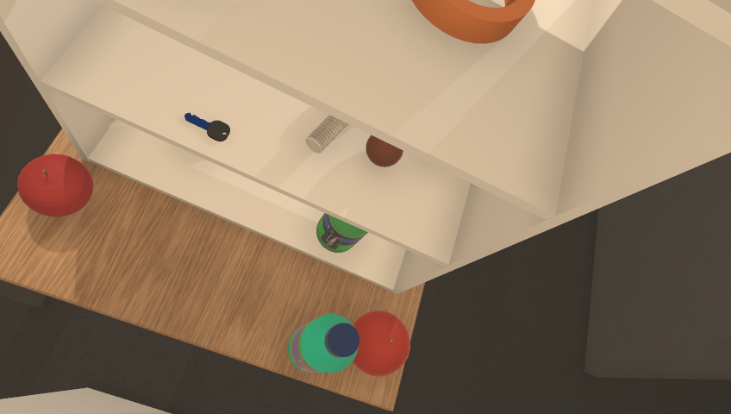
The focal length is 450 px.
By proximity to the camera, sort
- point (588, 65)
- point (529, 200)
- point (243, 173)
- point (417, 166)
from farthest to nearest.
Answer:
point (417, 166) > point (243, 173) > point (588, 65) > point (529, 200)

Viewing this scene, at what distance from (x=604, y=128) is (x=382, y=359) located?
0.34 meters

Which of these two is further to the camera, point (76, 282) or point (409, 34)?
point (76, 282)

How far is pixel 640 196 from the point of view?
1.72 metres

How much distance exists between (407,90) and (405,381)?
4.293 feet

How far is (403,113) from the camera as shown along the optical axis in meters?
0.30

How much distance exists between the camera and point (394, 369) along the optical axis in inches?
20.45

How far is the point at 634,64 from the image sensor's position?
0.987 ft

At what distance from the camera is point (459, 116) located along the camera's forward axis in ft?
1.03

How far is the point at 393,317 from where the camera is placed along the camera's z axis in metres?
0.54

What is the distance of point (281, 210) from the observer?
58.8 cm

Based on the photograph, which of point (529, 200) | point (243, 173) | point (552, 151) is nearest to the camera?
point (529, 200)

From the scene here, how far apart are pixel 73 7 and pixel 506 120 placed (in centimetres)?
37.9

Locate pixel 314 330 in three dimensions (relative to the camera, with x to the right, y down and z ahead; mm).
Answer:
(-50, 121, 440)

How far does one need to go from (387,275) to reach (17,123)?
0.74 meters

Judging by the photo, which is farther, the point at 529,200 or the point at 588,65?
the point at 588,65

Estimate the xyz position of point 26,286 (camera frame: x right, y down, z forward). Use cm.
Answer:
(-36.5, 8.6, 48.6)

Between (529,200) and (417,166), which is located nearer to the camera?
(529,200)

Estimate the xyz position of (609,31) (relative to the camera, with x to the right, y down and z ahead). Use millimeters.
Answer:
(190, -137, 351)

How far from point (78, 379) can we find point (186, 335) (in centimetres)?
92.7

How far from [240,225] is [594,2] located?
448 mm

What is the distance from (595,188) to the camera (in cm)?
28.3

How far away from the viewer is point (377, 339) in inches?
20.08
